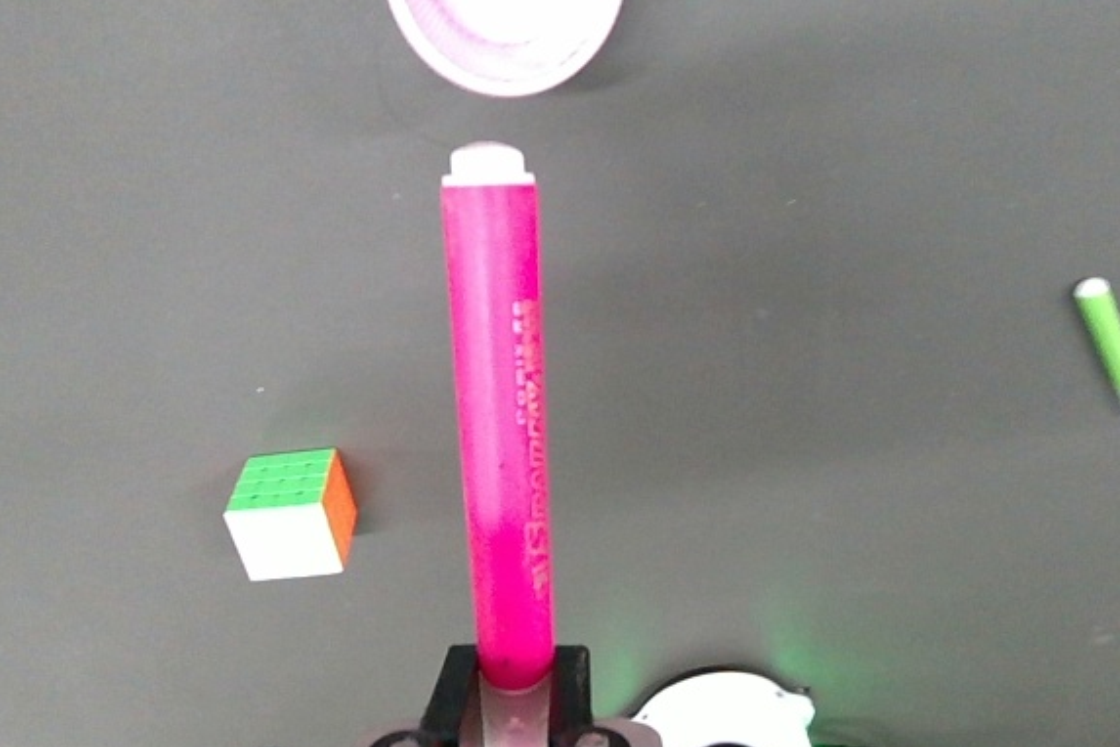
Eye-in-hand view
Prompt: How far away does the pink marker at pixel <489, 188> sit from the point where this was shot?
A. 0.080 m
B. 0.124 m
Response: B. 0.124 m

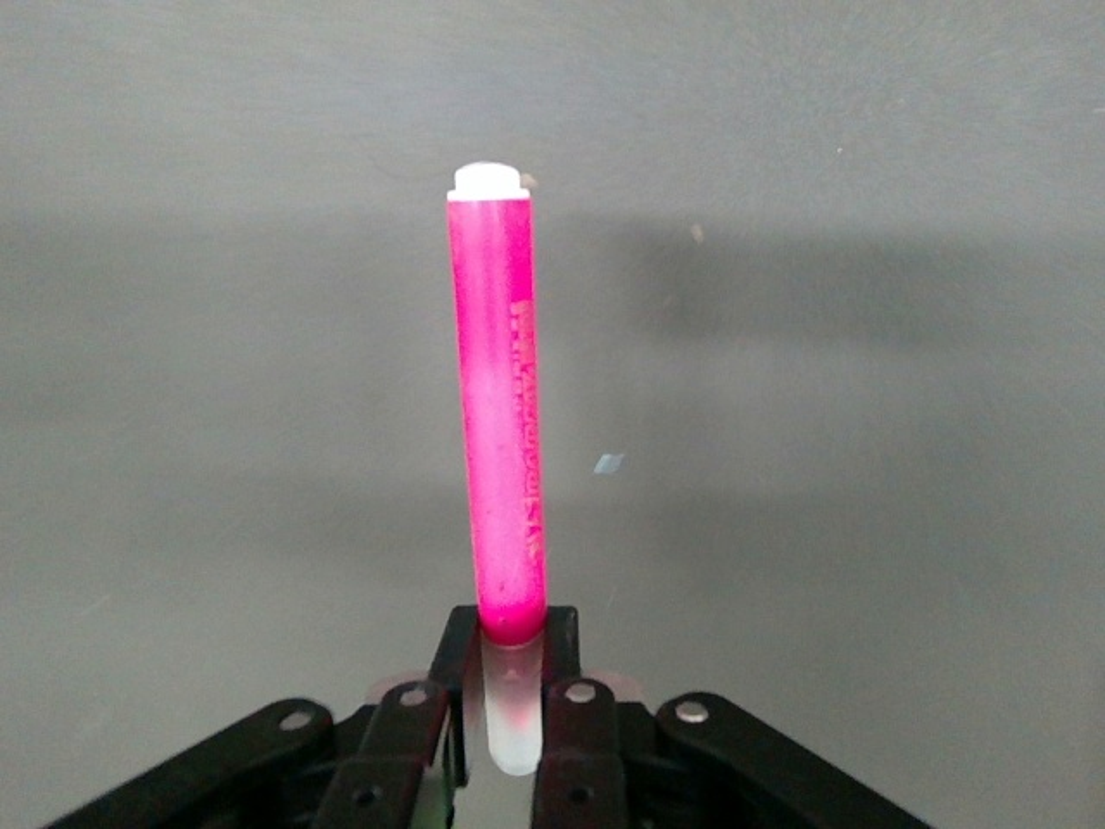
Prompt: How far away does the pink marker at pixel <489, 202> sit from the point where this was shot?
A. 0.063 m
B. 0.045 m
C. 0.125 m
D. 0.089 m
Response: C. 0.125 m

